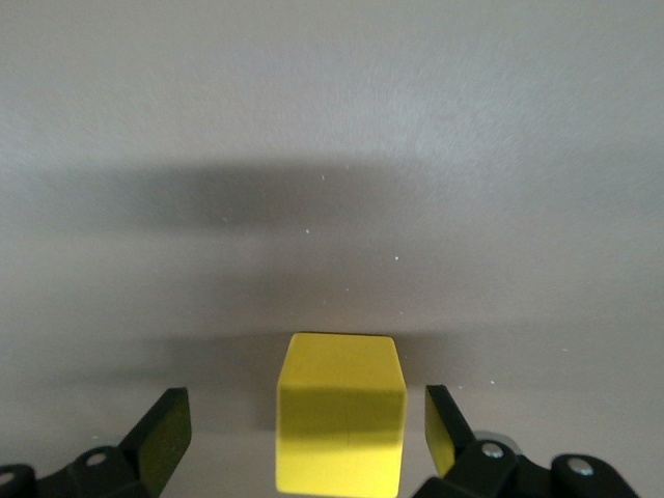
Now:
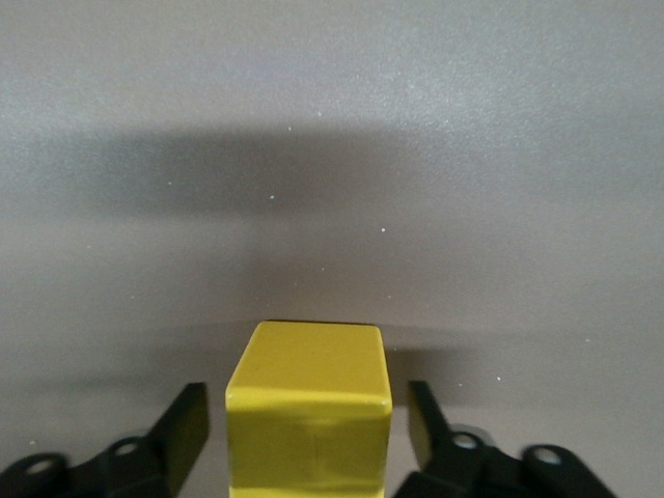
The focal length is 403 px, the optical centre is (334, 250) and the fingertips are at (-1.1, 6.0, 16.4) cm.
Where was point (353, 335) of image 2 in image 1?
[372, 344]
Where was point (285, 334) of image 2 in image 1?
[317, 343]
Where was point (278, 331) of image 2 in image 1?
[311, 341]
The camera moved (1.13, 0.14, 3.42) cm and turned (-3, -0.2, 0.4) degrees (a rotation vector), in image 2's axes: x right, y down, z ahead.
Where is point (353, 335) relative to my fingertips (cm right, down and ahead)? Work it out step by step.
In image 1: (372, 344)
Lens distortion: small
With the camera's turn undone = (372, 344) rotated by (3, 0.2, -0.4) degrees = (374, 322)
Parallax in x = 374 - 353 = 21 px
Pixels from centre = 374 - 334 = 40 px
Depth = (focal length * move right - pixels from centre * move ahead) / parallax = (403 * 1.13 - 40 * 3.42) / 21 = (455.39 - 136.8) / 21 = 318.59 / 21 = 15.2 cm
Right of the camera = (x - centre x) * depth / focal length = (353 - 334) * 15.2 / 403 = 0.7 cm
Down from the camera = (y - centre y) * depth / focal length = (335 - 250) * 15.2 / 403 = 3.2 cm
From the fingertips = (right, down, depth) - fingertips = (0.7, 3.2, 15.2) - (-1.1, 6.0, 16.4) = (1.8, -2.8, -1.2) cm
Between the fingers? no
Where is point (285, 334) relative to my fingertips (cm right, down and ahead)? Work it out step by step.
In image 1: (317, 343)
Lens distortion: small
With the camera's turn undone = (317, 343) rotated by (3, 0.2, -0.4) degrees = (319, 321)
Parallax in x = 319 - 285 = 34 px
Pixels from centre = 319 - 334 = -15 px
Depth = (focal length * move right - pixels from centre * move ahead) / parallax = (403 * 1.13 - (-15) * 3.42) / 34 = (455.39 - (-51.3)) / 34 = 506.69 / 34 = 14.9 cm
Right of the camera = (x - centre x) * depth / focal length = (285 - 334) * 14.9 / 403 = -1.8 cm
Down from the camera = (y - centre y) * depth / focal length = (334 - 250) * 14.9 / 403 = 3.1 cm
From the fingertips = (right, down, depth) - fingertips = (-1.8, 3.1, 14.9) - (-1.1, 6.0, 16.4) = (-0.7, -2.9, -1.5) cm
Between the fingers? no
